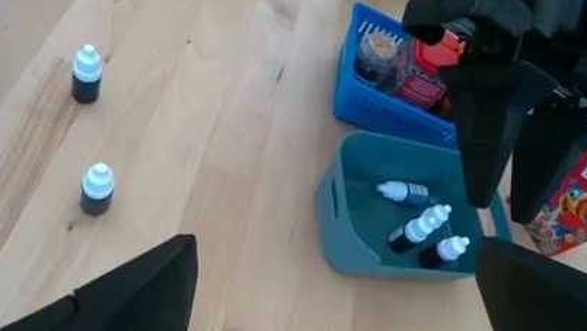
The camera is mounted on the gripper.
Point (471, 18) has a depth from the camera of 216 mm.
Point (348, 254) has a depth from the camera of 336 mm.
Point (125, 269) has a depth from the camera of 86 mm.
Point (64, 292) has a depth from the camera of 280 mm.
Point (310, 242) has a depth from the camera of 368 mm.
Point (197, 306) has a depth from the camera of 307 mm.
